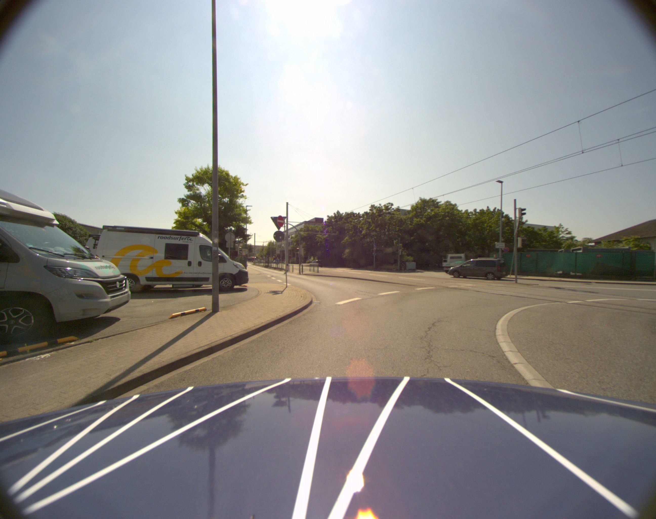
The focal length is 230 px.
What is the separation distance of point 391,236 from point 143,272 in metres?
33.0

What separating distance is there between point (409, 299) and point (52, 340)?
10245 millimetres

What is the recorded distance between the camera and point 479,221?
3656 centimetres

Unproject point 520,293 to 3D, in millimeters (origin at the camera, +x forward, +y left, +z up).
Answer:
(11700, -9693, -1577)

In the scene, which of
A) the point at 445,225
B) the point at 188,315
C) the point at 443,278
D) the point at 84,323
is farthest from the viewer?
the point at 445,225

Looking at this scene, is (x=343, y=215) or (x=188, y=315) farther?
(x=343, y=215)

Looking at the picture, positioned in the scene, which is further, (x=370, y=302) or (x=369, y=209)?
(x=369, y=209)

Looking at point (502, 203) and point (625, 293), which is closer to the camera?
point (625, 293)

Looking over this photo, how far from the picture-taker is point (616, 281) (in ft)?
56.8

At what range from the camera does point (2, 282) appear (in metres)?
3.49

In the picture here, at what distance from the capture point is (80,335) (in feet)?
14.8

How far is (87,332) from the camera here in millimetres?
4660

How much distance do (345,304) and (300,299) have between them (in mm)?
1792

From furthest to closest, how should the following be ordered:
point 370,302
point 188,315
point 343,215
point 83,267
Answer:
point 343,215 > point 370,302 > point 188,315 > point 83,267

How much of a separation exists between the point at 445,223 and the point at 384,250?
35.0 feet

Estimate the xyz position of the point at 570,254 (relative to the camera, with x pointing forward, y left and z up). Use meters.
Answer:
(18.77, -19.68, 0.63)

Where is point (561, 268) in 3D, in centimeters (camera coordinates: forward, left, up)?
(1933, -1950, -53)

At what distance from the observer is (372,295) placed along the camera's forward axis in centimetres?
1127

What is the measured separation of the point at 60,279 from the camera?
3.90 metres

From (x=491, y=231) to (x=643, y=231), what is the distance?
16649 millimetres

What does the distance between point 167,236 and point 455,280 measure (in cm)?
2053

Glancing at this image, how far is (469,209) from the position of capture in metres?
40.5

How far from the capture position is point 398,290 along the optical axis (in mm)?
12894
